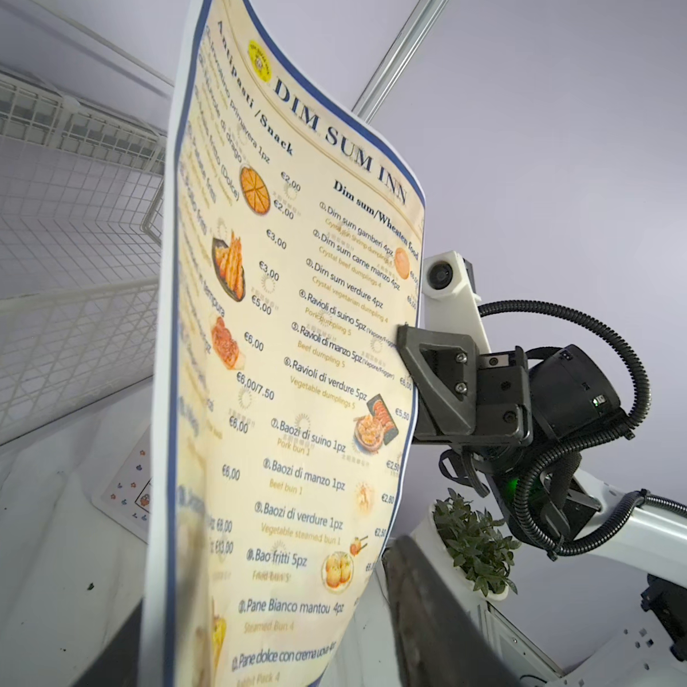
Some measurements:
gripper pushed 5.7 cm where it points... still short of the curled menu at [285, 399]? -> Yes
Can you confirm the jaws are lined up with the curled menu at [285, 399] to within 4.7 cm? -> Yes
